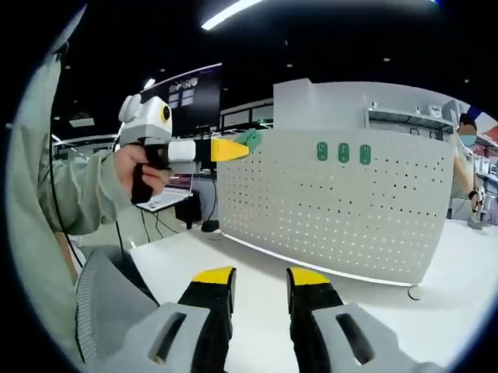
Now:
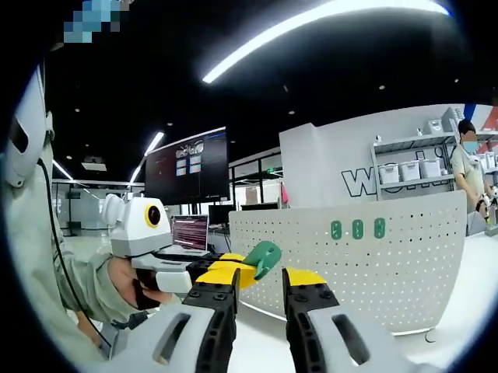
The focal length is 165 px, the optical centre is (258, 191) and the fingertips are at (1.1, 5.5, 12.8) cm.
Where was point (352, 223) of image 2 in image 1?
[339, 146]
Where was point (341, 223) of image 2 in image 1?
[328, 145]
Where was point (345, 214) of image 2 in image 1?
[332, 137]
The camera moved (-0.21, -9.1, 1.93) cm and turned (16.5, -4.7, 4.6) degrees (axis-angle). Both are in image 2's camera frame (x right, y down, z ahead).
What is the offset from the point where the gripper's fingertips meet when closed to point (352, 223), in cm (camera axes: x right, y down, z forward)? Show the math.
Match in image 1: (339, 146)
Lens distortion: too large to triangulate
Depth by eye ≈ 31.3 cm
Right of the camera ≈ 20.5 cm
Down from the camera ≈ 7.1 cm
From the fingertips = (right, down, depth) - fingertips = (20.5, 7.1, 31.3) - (1.1, 5.5, 12.8) = (19.4, 1.6, 18.5) cm
Between the fingers? no
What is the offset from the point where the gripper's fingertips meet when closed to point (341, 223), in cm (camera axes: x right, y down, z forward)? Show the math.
Match in image 1: (328, 145)
Lens distortion: too large to triangulate
Depth by eye ≈ 33.0 cm
Right of the camera ≈ 18.5 cm
Down from the camera ≈ 7.2 cm
From the fingertips = (right, down, depth) - fingertips = (18.5, 7.2, 33.0) - (1.1, 5.5, 12.8) = (17.4, 1.7, 20.2) cm
Between the fingers? no
